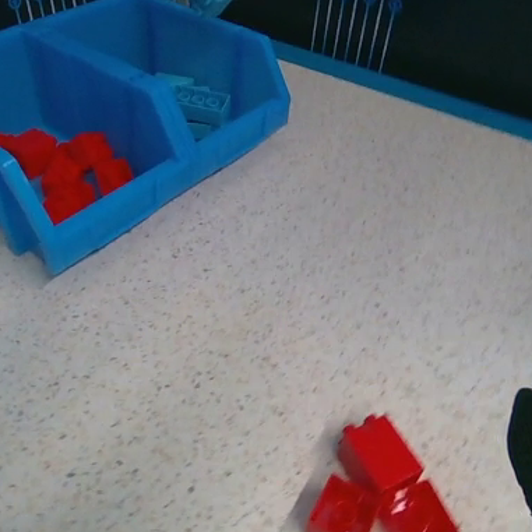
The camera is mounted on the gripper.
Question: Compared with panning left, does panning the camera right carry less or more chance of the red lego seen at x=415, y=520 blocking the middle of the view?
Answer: more

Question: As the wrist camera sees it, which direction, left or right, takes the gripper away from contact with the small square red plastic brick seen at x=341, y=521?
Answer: left

